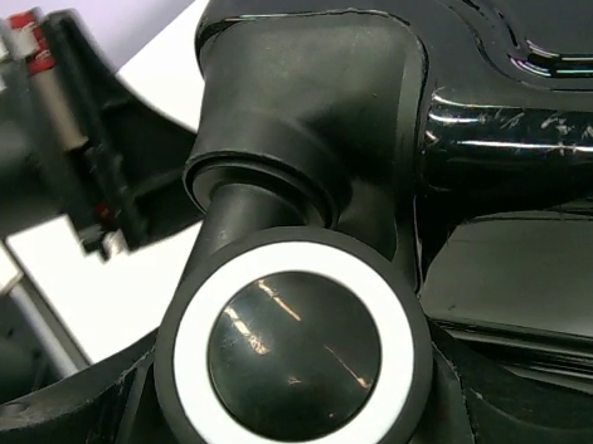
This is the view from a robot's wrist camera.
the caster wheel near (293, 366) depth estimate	0.099 m.
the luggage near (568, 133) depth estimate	0.114 m.
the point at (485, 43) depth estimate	0.130 m.
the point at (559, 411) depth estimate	0.080 m.
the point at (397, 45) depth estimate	0.132 m.
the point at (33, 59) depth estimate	0.189 m.
